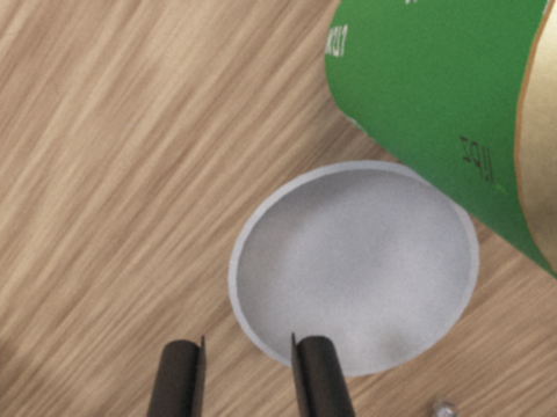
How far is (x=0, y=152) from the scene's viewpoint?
6.13 inches

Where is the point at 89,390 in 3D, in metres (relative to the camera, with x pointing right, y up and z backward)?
(-0.097, -0.094, -0.205)

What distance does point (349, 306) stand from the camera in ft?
0.62

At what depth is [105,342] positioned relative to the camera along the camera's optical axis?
0.636 feet

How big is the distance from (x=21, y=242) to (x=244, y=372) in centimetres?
12.2

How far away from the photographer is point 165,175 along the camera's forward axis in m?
0.17

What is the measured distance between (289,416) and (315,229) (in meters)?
0.11

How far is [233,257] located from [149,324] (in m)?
0.07

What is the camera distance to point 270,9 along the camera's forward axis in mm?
145

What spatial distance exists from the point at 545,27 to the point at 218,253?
153mm

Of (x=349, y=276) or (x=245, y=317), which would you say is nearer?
(x=245, y=317)

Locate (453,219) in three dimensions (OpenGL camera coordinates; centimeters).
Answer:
(6.5, -0.4, -15.9)

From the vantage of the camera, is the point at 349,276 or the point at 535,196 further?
the point at 349,276

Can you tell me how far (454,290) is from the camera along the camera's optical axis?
17.1cm

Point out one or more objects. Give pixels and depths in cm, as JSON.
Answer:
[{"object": "can", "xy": [500, 117], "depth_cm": 4.8}, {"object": "bowl", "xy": [354, 265], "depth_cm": 18.3}]

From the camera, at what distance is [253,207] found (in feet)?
0.57

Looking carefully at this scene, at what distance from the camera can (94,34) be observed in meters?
0.14

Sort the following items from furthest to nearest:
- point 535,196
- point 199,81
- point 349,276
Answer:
point 349,276, point 199,81, point 535,196
